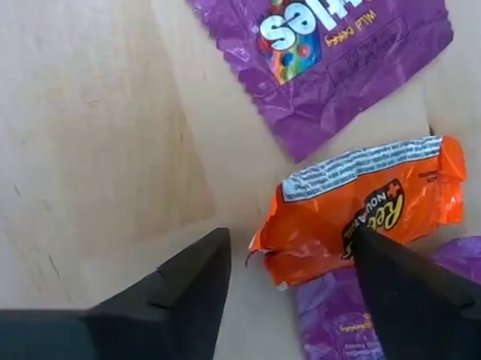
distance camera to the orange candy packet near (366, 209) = 10.7 centimeters
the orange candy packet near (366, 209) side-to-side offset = 2.2 centimeters right
